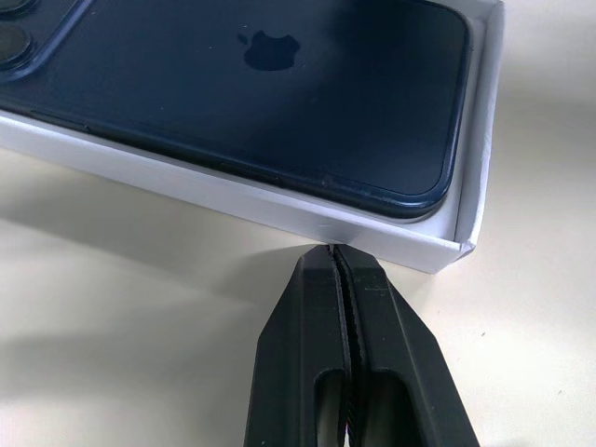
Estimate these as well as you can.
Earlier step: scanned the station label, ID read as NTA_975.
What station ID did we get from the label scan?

The station ID from the scan was NTA_975.

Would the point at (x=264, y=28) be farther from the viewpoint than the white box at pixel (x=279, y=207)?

yes

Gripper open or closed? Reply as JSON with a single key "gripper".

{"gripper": "closed"}

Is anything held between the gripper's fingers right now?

No, nothing is visible between the fingers, though the tips are right by the edge of the white box.

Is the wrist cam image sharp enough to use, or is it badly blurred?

It's usable, with the main edges reasonably clear and only slight softness.

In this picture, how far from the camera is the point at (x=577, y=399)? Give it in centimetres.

9.4

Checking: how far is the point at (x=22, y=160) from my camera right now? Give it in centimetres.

10.7

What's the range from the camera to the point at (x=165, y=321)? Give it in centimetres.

9.7

